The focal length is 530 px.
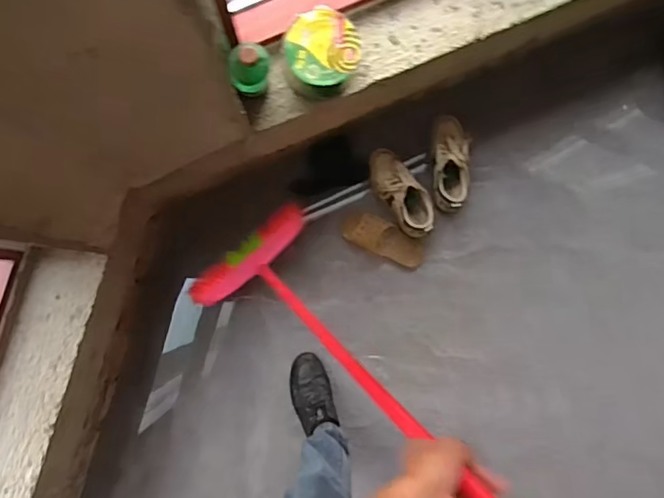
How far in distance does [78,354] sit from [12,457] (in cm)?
22.2

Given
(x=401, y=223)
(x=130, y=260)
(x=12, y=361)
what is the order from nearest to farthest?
(x=12, y=361) < (x=130, y=260) < (x=401, y=223)

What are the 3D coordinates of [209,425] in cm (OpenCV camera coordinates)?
(-31.4, 45.1, 135.9)

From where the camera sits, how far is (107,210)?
945 millimetres

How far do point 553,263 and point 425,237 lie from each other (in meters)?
0.355

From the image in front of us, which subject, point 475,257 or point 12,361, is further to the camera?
point 475,257

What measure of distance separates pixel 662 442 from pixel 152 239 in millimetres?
1467

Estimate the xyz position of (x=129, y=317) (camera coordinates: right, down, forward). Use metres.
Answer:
(-0.491, 0.167, 1.277)

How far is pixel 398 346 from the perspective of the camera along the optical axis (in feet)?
4.455

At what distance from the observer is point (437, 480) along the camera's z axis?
489 mm

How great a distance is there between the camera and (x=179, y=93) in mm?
748

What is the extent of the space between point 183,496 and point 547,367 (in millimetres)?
995

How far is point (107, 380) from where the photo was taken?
1263 millimetres

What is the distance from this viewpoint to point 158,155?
890 mm

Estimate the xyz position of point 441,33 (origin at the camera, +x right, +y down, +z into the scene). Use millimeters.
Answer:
(225, -441, 1087)

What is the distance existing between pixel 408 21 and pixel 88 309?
0.863 metres

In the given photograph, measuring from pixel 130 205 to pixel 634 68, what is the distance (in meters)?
1.372

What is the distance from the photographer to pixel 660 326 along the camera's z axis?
5.089ft

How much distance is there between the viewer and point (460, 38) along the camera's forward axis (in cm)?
109.5

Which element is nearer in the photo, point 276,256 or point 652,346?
point 276,256

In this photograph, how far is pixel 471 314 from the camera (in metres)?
1.389

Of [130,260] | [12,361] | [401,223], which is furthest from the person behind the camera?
[401,223]

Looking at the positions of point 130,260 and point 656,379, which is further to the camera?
point 656,379
